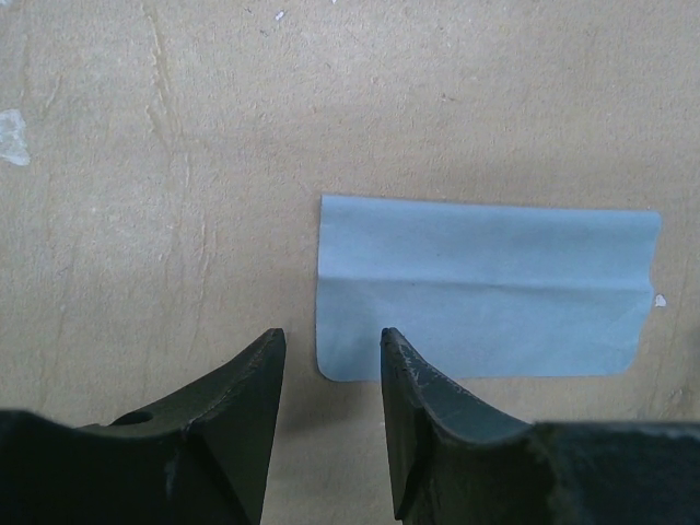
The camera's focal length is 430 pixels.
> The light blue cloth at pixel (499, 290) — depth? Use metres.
0.167 metres
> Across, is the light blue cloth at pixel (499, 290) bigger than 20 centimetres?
no
